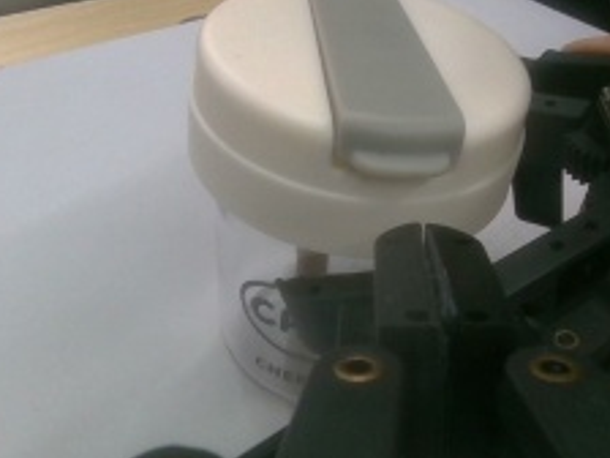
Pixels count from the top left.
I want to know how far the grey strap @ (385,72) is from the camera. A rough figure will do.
approximately 5in
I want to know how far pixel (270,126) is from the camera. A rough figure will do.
approximately 5in
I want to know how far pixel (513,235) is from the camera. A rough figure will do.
approximately 11in
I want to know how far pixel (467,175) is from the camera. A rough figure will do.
approximately 4in
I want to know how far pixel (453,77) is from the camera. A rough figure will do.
approximately 5in
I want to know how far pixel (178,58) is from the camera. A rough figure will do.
approximately 14in
